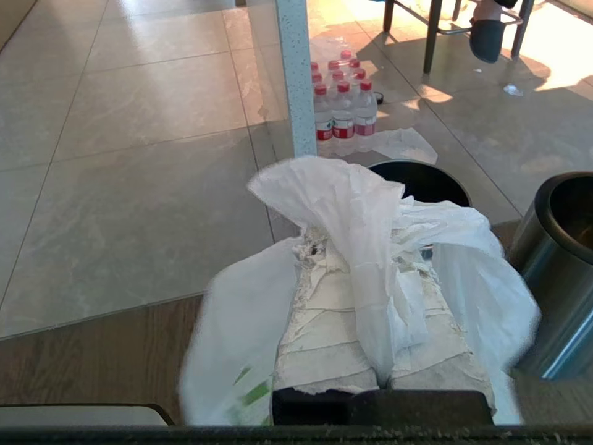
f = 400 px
- Tell me whether pixel (139, 237) is closer to the camera than pixel (165, 170).
- Yes.
- Tell me whether pixel (288, 29) is closer to the camera than pixel (165, 358).
- Yes.
- Tell me whether pixel (466, 128) is closer to the camera than pixel (523, 396).
- No.
- How far is pixel (87, 53) from me, looking through this camera? Measure in millimetres. A rough figure will do. Spell it out.
- One thousand eight hundred eighty-five millimetres.
- How much distance lies between pixel (466, 128) and pixel (165, 170), point to point? Measure in millimetres. A rough figure will do. Spell it out.
- Nine hundred seventy millimetres.
- what's the real distance pixel (523, 396) to pixel (87, 53)
Measure in millimetres. A rough figure will do. Spell it out.
- Two thousand one hundred sixteen millimetres.
